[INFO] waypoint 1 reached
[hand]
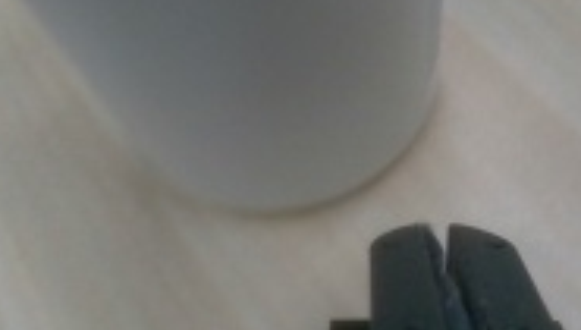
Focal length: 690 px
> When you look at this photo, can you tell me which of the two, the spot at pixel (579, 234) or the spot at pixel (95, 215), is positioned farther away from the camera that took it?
spot at pixel (95, 215)
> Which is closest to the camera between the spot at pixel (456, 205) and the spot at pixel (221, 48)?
spot at pixel (221, 48)
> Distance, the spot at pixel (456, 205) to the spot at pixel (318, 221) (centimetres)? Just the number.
2.9
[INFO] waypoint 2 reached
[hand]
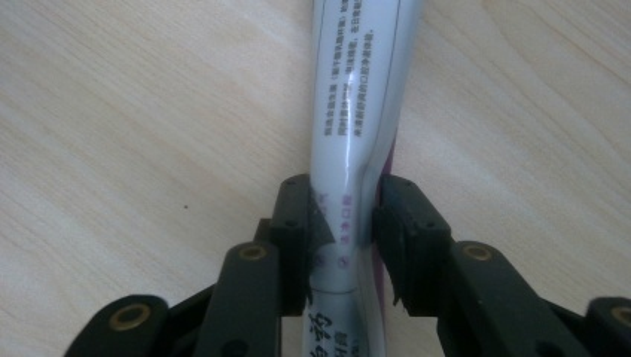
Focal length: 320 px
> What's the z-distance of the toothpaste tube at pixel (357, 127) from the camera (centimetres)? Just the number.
8.4
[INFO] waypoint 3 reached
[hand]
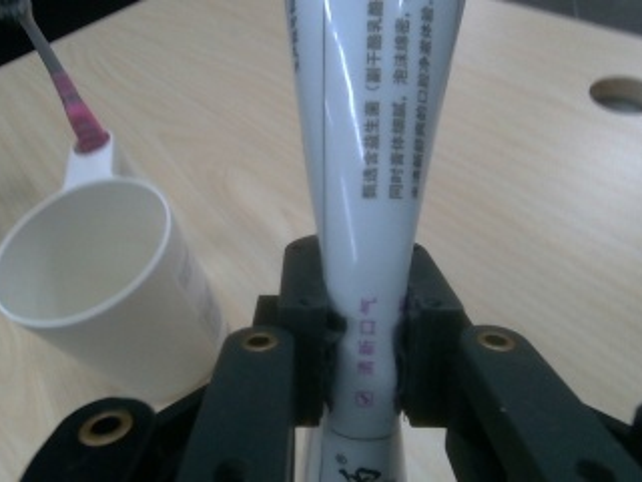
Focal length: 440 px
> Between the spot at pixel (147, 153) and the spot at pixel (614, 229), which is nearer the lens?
spot at pixel (614, 229)
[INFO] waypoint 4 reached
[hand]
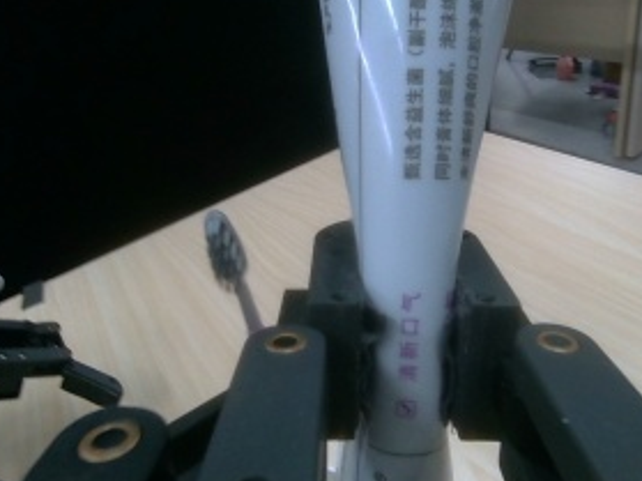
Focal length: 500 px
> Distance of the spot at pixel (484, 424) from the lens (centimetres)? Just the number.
7.7
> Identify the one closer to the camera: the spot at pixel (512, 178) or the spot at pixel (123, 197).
spot at pixel (512, 178)
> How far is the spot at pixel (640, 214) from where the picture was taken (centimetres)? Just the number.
42.3
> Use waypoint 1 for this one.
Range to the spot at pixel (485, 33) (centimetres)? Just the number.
16.1
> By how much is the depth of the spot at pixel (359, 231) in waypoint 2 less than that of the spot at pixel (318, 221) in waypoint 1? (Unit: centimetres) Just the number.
5.9
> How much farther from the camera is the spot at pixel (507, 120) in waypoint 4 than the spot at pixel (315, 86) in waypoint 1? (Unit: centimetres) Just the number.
206.5
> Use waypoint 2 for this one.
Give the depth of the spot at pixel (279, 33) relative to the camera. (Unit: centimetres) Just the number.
12.6
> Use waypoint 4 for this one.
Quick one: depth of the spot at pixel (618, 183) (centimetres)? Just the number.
47.3
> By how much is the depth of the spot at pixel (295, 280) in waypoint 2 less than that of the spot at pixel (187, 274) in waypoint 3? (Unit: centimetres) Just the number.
11.8
